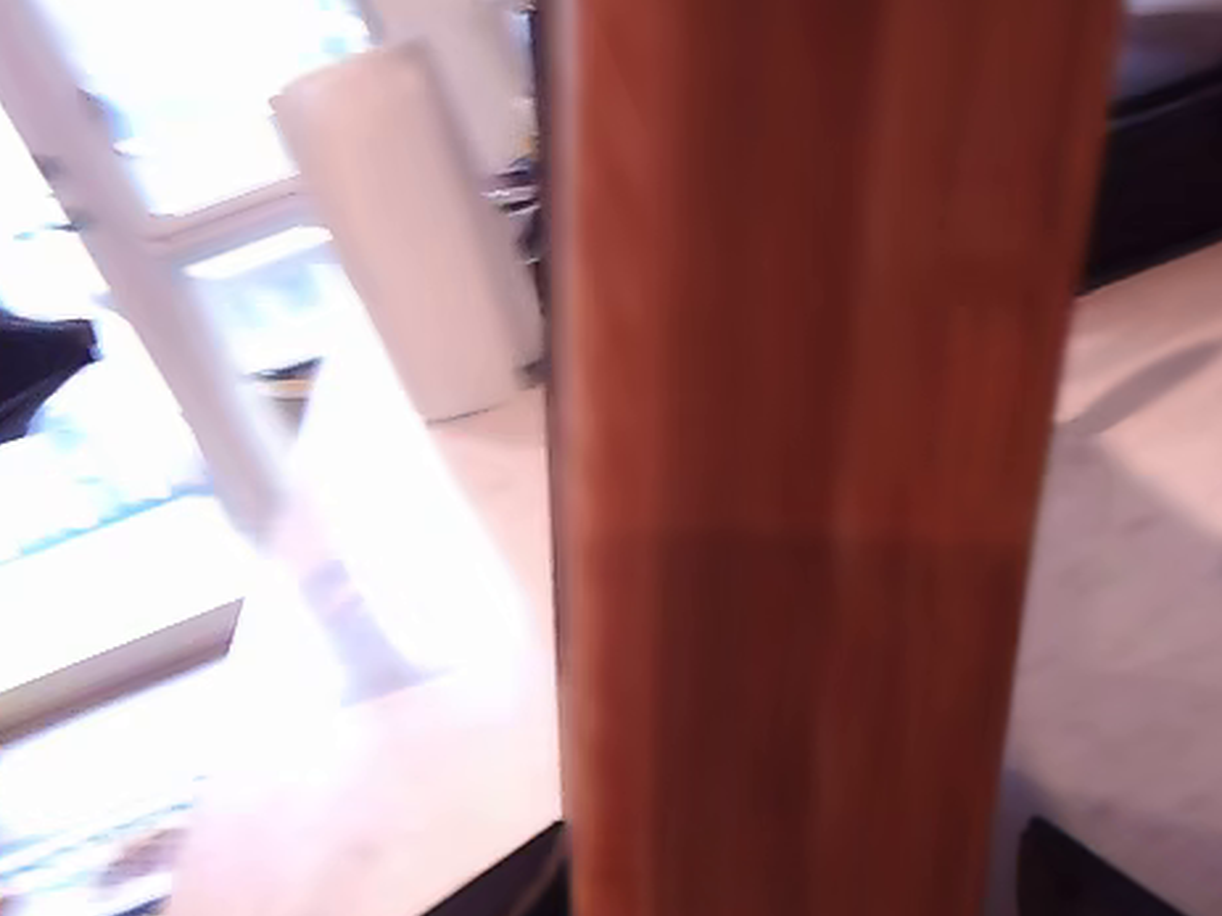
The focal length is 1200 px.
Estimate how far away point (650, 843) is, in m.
0.096
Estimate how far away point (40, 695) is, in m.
2.817
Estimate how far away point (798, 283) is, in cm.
7.8
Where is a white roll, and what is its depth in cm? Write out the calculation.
Location: (423, 233)
Edges: (346, 268), (486, 200)
Apparent size = √((486 − 346)² + (268 − 200)²) = 156 px
Actual size ≈ 9.9 cm
Distance from the camera = focal length × actual size ÷ apparent size = 1200 × 9.9 ÷ 156 = 76.2 cm
